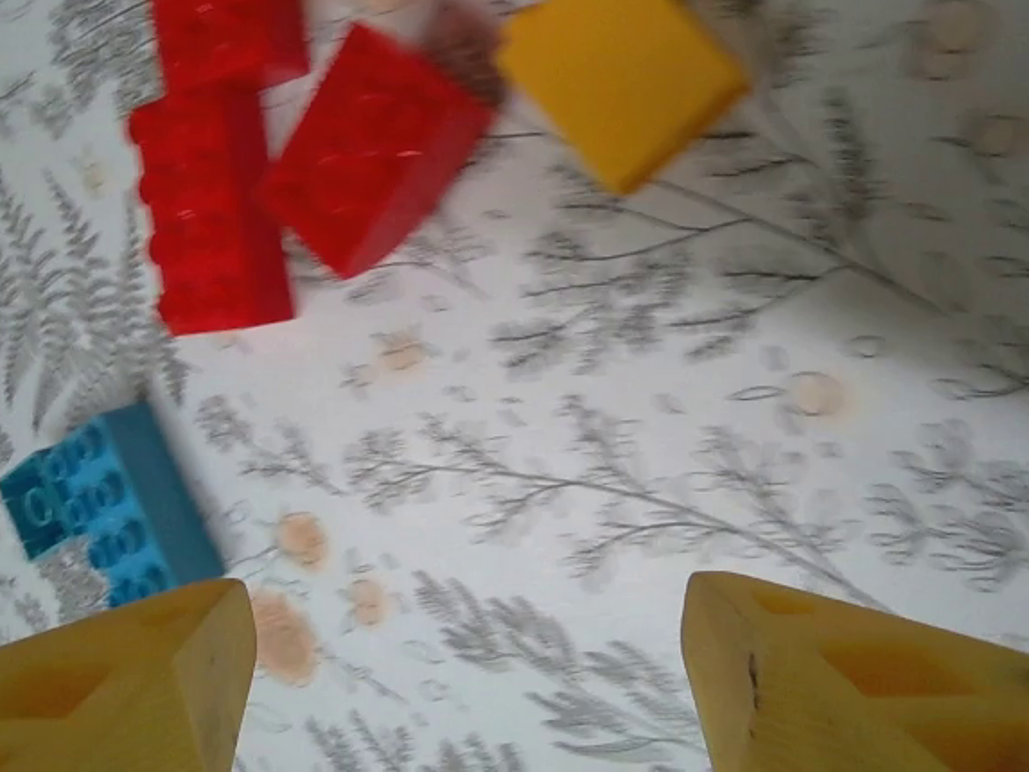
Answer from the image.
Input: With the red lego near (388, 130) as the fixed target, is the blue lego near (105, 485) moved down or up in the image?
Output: up
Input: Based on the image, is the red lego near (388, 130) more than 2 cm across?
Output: yes
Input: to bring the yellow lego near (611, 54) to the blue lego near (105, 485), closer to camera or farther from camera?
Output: farther
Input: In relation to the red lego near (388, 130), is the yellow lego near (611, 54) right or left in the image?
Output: right
